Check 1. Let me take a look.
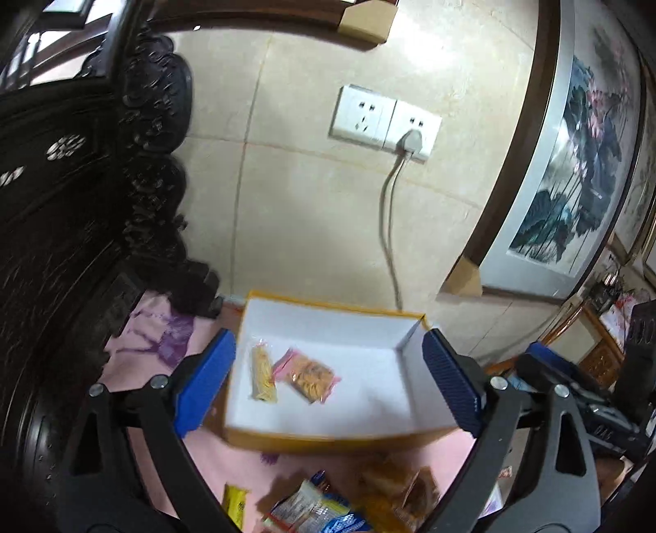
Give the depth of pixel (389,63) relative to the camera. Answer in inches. That's 11.6 in.
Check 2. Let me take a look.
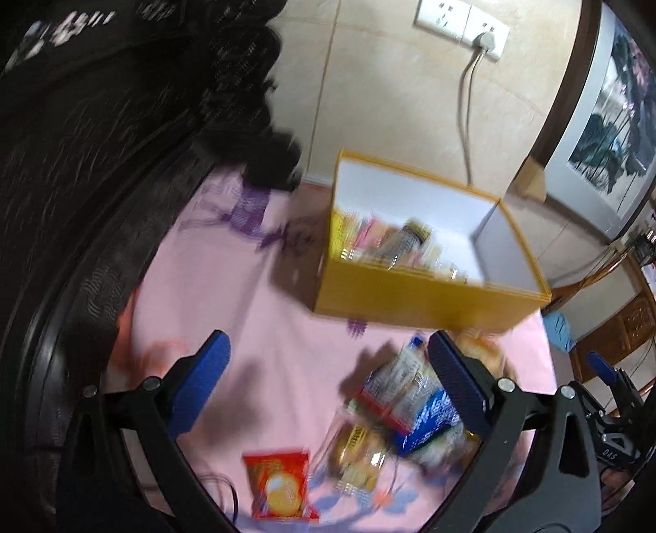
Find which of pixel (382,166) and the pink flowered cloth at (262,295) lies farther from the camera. Pixel (382,166) is further.
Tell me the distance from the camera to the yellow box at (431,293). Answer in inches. I'd say 9.9 in.
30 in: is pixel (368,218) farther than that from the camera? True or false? false
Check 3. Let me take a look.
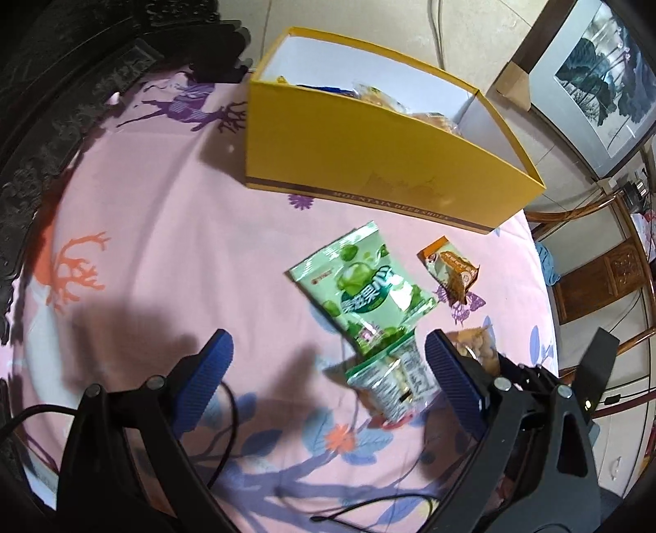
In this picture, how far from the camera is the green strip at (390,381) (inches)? Maybe 6.8 in.
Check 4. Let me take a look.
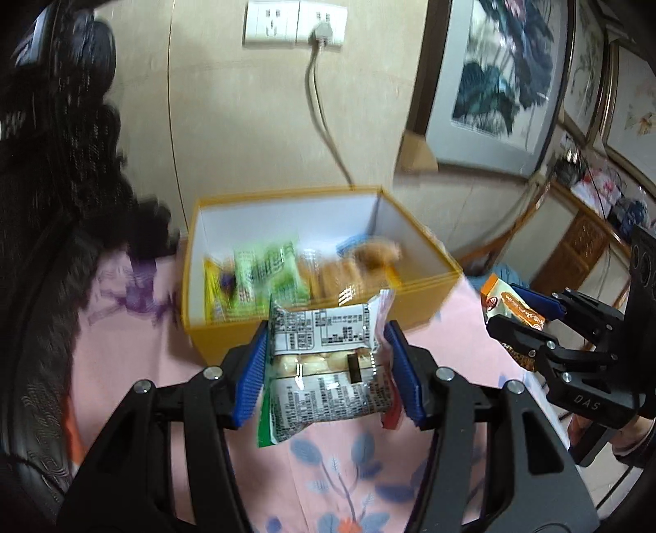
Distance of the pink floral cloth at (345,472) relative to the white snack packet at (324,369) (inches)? approx 8.4 in
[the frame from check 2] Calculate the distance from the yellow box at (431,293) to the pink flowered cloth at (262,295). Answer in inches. About 8.1 in apart.
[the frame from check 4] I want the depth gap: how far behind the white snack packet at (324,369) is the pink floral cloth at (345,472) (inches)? Around 4.1 in deeper.
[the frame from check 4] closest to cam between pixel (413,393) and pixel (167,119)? Pixel (413,393) is the nearer one.
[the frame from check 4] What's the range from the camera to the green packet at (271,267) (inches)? Around 11.0 in.
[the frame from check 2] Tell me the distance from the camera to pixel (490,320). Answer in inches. Depth: 11.5 in.
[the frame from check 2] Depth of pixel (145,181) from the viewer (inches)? The depth is 10.4 in.
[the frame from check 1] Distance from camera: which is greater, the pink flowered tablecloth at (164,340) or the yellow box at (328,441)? The pink flowered tablecloth.
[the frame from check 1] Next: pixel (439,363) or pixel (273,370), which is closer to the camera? It looks like pixel (439,363) is nearer.
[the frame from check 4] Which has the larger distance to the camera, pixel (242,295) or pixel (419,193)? Pixel (419,193) is further.
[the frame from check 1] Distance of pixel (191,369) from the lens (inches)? Its depth is about 3.0 in.
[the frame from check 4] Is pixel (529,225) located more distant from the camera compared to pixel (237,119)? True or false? true
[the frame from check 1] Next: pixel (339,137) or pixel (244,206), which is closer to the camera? Pixel (339,137) is in front.
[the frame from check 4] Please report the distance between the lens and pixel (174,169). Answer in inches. Its depth is about 15.2 in.
